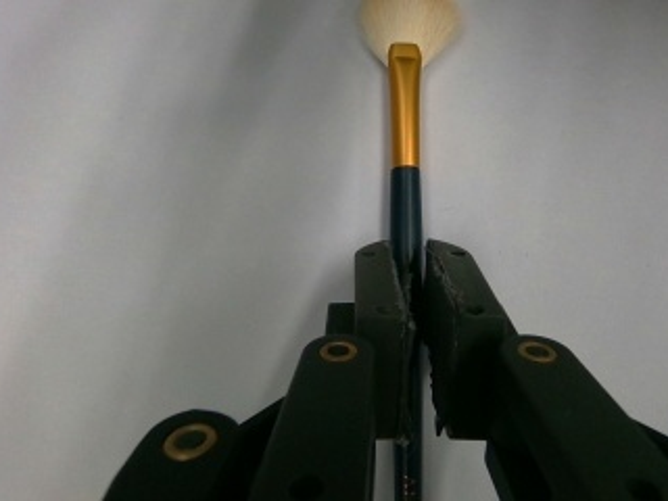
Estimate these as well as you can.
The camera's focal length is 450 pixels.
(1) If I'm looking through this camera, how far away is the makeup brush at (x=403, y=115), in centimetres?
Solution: Around 10.3 cm.
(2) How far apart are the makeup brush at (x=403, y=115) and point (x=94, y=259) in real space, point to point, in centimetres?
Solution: Around 8.6 cm.
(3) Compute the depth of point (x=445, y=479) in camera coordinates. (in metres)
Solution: Around 0.091 m.
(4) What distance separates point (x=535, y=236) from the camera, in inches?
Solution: Around 4.4 in.
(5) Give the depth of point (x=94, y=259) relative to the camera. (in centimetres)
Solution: Around 12.1 cm.
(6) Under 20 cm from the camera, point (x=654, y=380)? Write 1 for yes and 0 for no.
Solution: 1
